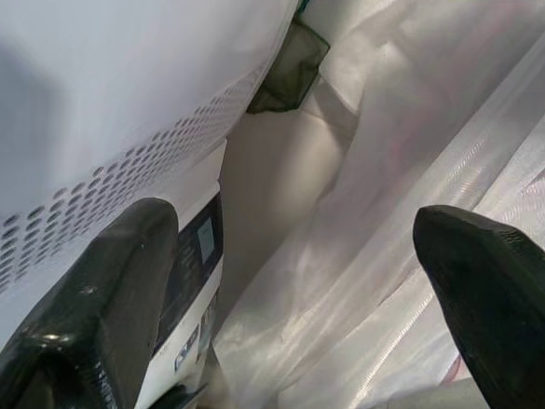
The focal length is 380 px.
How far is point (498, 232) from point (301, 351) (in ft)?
1.319

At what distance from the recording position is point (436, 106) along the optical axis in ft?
0.975

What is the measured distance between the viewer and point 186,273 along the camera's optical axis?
337 mm

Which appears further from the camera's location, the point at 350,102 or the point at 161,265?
the point at 350,102

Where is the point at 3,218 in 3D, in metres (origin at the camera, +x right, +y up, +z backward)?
(-0.075, -0.004, -0.103)

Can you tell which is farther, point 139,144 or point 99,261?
point 139,144

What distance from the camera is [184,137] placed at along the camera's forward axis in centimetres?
20.4

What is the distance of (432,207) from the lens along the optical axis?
0.320 feet

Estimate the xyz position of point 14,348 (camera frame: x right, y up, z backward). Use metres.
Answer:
(-0.038, -0.021, -0.056)

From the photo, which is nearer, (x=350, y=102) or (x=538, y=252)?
(x=538, y=252)

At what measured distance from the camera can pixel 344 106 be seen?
0.379 metres

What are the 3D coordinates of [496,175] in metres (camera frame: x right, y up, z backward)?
(0.160, 0.021, -0.268)

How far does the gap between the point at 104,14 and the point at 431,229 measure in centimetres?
10.2

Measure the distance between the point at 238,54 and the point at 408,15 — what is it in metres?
0.174

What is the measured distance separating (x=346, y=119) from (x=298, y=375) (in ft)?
0.992

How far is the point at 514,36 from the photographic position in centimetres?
25.3

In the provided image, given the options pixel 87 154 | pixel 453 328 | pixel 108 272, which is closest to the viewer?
pixel 108 272

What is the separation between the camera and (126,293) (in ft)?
0.215

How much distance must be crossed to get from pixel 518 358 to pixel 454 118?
0.862 ft

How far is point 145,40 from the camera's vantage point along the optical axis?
4.73 inches

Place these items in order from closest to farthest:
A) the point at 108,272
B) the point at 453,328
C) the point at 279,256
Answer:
the point at 108,272, the point at 453,328, the point at 279,256

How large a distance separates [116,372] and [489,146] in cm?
28.0

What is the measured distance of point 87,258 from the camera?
6.8 cm
